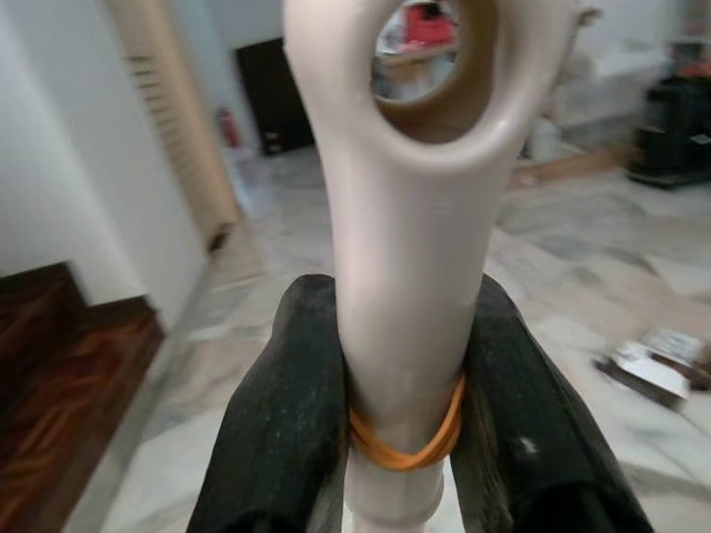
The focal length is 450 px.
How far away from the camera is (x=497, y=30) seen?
7.4cm

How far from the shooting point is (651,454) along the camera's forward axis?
2.869 feet

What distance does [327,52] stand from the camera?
0.07m

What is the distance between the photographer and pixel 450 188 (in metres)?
0.08

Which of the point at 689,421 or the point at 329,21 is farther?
the point at 689,421

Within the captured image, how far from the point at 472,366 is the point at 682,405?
44.68 inches

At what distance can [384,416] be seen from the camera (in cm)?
7.0

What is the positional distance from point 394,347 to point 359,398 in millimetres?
12

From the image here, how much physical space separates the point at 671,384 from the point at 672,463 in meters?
0.17

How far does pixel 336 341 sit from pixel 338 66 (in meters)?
0.04

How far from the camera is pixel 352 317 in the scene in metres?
0.06

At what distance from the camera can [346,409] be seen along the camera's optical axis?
6.4 centimetres

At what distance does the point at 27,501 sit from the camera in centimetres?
85.8

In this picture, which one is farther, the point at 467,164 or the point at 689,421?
the point at 689,421

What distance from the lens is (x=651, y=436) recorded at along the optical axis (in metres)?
0.90

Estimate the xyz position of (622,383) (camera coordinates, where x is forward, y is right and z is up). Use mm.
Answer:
(1016, 595, -268)

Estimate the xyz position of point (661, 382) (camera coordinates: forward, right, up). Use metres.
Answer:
(0.961, 0.646, -0.251)

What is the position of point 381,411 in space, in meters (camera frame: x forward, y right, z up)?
(0.069, 0.004, -0.022)

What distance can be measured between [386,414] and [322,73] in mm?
55
